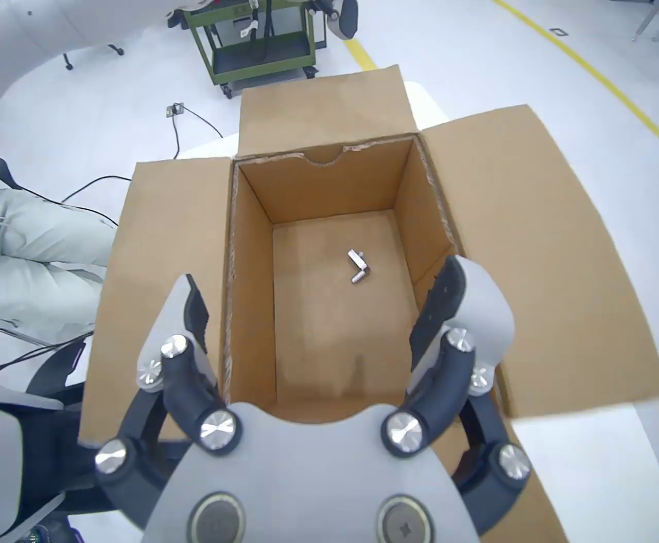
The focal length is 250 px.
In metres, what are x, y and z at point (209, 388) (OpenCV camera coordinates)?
(-0.033, 0.038, 0.073)

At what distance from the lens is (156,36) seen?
6.447ft

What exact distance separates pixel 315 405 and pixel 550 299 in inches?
10.88

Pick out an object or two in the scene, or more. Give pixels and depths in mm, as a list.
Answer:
- box floor (330, 318): 373 mm

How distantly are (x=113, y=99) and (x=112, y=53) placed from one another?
776 mm

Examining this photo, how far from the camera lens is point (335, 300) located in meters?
0.38

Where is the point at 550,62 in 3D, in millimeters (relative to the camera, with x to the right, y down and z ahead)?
(1629, -1405, 1482)

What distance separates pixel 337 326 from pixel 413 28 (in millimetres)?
2457

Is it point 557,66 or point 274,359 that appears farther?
point 557,66

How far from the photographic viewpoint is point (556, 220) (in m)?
0.20

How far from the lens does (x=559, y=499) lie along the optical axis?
0.26 m

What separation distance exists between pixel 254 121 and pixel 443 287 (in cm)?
33.5

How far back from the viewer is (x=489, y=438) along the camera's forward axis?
0.07 meters

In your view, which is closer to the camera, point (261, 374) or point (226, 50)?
point (261, 374)

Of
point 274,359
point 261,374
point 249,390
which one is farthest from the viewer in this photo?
point 274,359

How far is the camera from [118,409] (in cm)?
20.0

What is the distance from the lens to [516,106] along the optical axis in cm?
25.6

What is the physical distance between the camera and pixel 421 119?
0.51 meters
